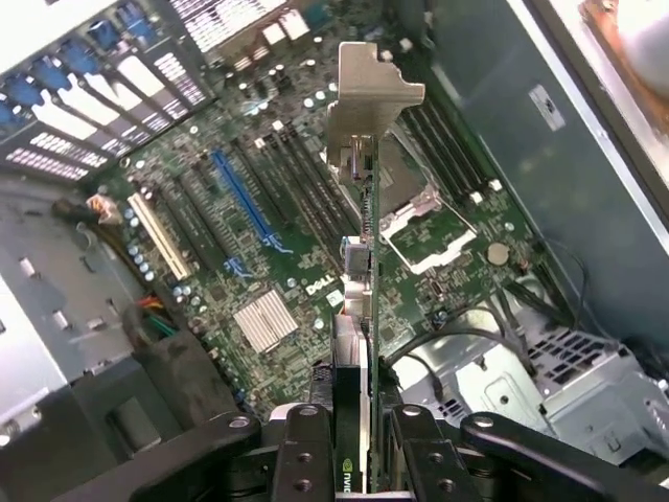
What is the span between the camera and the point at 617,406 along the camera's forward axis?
0.293 meters

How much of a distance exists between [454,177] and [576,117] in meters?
0.142

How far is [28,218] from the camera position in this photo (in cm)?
28.4

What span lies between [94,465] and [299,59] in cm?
34.7

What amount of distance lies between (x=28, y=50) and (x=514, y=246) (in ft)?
1.249

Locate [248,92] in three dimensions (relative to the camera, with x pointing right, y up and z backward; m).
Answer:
(-0.078, 0.149, -0.374)

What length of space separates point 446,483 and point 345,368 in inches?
2.38

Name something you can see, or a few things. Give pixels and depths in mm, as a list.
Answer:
- motherboard (303, 261): 373 mm

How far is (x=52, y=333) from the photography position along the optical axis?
0.241 meters

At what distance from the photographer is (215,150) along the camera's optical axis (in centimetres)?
37.1

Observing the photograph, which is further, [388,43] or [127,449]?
[388,43]

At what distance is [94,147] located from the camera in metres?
0.334

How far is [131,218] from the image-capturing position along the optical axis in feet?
1.212

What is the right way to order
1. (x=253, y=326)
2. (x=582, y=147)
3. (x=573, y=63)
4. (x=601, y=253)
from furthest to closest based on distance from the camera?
(x=253, y=326), (x=601, y=253), (x=582, y=147), (x=573, y=63)

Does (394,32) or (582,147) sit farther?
(394,32)

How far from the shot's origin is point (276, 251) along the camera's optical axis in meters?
0.373

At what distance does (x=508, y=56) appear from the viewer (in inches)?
10.50

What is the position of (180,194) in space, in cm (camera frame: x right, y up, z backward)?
(-14.0, 5.6, -37.4)
